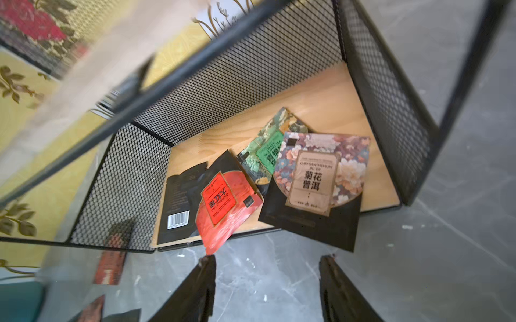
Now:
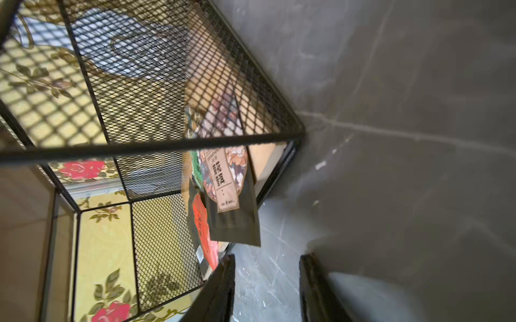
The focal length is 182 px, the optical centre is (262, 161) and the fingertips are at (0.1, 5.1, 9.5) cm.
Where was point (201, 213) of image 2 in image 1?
[231, 189]
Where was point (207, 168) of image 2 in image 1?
[293, 167]
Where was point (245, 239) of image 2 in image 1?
[325, 239]
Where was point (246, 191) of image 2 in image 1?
[344, 209]
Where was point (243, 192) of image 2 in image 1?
[338, 208]
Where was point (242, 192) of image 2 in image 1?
[338, 207]
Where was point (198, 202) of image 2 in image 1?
[235, 179]
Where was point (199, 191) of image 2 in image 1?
[245, 171]
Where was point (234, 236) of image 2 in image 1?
[303, 232]
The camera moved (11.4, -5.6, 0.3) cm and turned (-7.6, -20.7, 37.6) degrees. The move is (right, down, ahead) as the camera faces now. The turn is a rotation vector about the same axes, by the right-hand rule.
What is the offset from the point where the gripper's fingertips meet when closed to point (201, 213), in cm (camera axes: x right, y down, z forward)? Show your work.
In image 1: (231, 189)
Lens distortion: small
Without the rotation = (231, 189) rotated by (7.6, 20.7, -37.6) degrees = (309, 158)
Disparity in x = 309 - 201 = 108 px
Pixels from centre = 309 - 262 = 47 px
Depth = (focal length · move right - pixels from centre · move ahead) / disparity = (182 · 11.4 - 47 · 0.3) / 108 = (2074.8 - 14.1) / 108 = 2060.7 / 108 = 19.1 cm
Right of the camera ≈ -6.5 cm
Down from the camera ≈ 5.1 cm
From the fingertips = (right, down, depth) - fingertips = (-6.5, 5.1, 19.1) - (0.1, 5.1, 9.5) = (-6.6, 0.0, 9.6) cm
If I closed now, would that point be between the fingertips? no
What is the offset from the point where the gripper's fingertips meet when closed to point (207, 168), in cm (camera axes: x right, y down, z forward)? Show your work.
In image 1: (293, 167)
Lens distortion: small
Without the rotation = (293, 167) rotated by (7.6, 20.7, -37.6) degrees = (353, 97)
Disparity in x = 353 - 207 = 146 px
Pixels from centre = 353 - 262 = 91 px
Depth = (focal length · move right - pixels from centre · move ahead) / disparity = (182 · 11.4 - 91 · 0.3) / 146 = (2074.8 - 27.3) / 146 = 2047.5 / 146 = 14.0 cm
Right of the camera = (x - centre x) · depth / focal length = (207 - 262) · 14.0 / 182 = -4.2 cm
Down from the camera = (y - centre y) · depth / focal length = (168 - 161) · 14.0 / 182 = 0.5 cm
From the fingertips = (right, down, depth) - fingertips = (-4.2, 0.5, 14.0) - (0.1, 5.1, 9.5) = (-4.3, -4.6, 4.5) cm
If I closed now, would that point be between the fingertips? no
